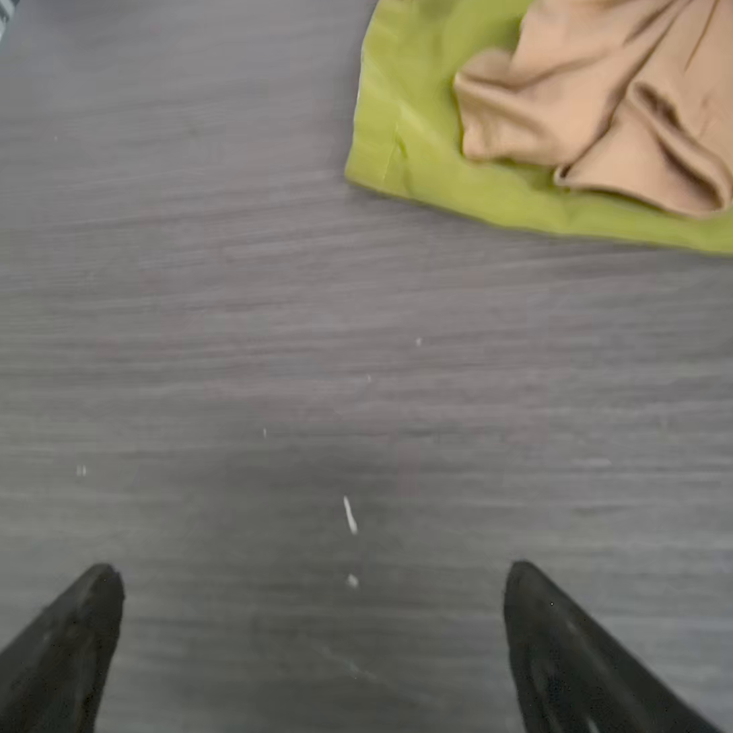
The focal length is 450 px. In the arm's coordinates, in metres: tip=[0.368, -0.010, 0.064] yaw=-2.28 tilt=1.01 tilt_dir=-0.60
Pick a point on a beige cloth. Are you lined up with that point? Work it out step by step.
Beige cloth: pixel (660, 87)
Where the gripper would land if lowered straight down: (330, 603)
Offset right in the image ≈ 0.127 m
Offset up in the image ≈ 0.146 m
Image right, in the arm's axes = (cos(yaw), sin(yaw)) = (cos(-2.28), sin(-2.28)) = (-0.651, -0.759)
Image up, in the arm's axes = (-sin(yaw), cos(yaw)) = (0.759, -0.651)
Move = offset right * image right + offset up * image up = 0.127 * (-0.651, -0.759) + 0.146 * (0.759, -0.651) = (0.028, -0.191) m
Goal = tip + move = (0.368, -0.010) + (0.028, -0.191) = (0.396, -0.201) m
Distance to move = sqrt(0.028^2 + (-0.191)^2) = 0.193 m
Lined up (within 0.02 m)? 0.193 >= 0.02, so no
